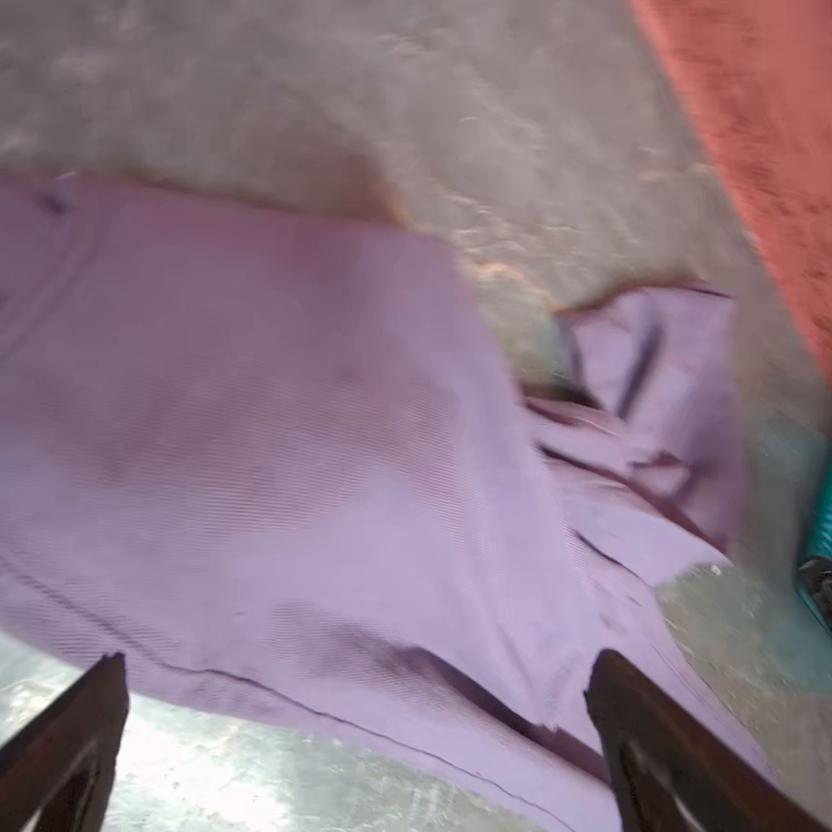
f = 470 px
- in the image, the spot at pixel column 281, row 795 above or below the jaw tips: below
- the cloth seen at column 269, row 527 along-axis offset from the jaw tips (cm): 8
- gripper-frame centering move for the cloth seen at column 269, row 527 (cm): left by 3; down by 3
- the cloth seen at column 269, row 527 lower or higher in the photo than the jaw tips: higher
